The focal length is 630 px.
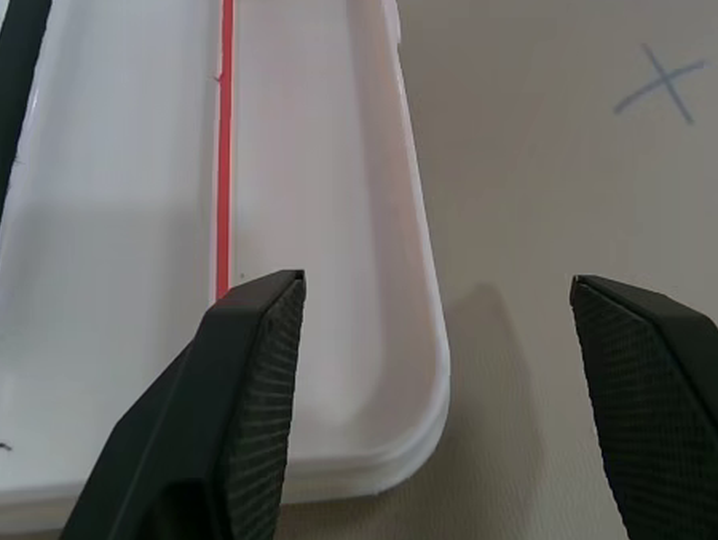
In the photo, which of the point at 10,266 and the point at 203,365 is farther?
the point at 10,266

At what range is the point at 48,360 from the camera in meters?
0.128

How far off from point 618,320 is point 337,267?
71mm

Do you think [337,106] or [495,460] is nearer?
[495,460]

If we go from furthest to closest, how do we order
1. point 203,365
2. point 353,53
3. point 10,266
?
point 353,53 > point 10,266 > point 203,365

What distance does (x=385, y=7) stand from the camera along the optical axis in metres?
0.164

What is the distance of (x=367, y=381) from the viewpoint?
124mm

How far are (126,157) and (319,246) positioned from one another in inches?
2.10

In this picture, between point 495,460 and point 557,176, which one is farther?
point 557,176

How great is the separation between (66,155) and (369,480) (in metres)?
0.107

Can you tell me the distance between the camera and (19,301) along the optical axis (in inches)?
5.31

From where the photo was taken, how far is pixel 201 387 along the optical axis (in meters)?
0.067

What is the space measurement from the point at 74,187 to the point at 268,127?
0.048 metres

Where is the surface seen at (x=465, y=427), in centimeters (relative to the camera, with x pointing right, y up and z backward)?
(1.9, -2.9, -11.5)

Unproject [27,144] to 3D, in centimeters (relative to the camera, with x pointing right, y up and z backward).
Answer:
(-8.0, 3.0, -15.5)

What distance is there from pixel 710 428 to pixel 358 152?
11.1 cm

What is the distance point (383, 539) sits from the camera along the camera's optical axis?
0.359 ft

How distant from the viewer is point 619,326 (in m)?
0.082

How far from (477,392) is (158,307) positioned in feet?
0.223

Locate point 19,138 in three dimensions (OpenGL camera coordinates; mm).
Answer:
(-82, 32, -155)

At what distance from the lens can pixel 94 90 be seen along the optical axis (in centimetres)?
16.6

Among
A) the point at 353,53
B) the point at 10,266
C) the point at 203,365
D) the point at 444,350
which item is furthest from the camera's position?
the point at 353,53

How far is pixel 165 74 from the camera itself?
16.9 cm
